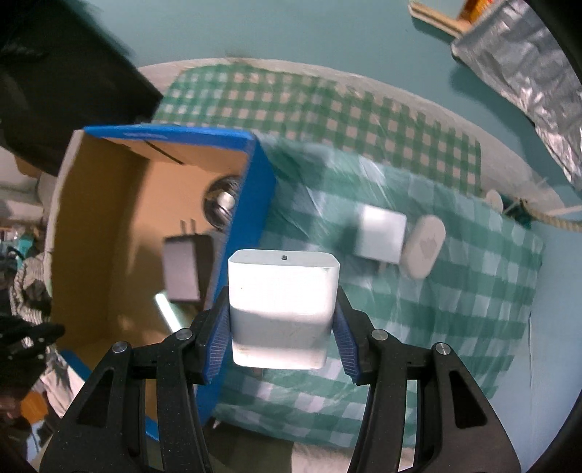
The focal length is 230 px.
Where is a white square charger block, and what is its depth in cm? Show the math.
Location: (282, 302)
Edges: (230, 308), (334, 312)
Apparent span = sqrt((334 - 230)^2 + (312 - 308)^2) = 104 px
Physical span: about 4.7 cm
Distance from the camera = focal length * physical span / apparent span = 230 * 4.7 / 104 = 10.4 cm
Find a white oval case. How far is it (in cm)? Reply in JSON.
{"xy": [426, 246], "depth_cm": 19.6}
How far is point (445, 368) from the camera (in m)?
0.051
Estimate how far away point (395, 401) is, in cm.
4.3
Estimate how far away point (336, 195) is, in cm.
23.6
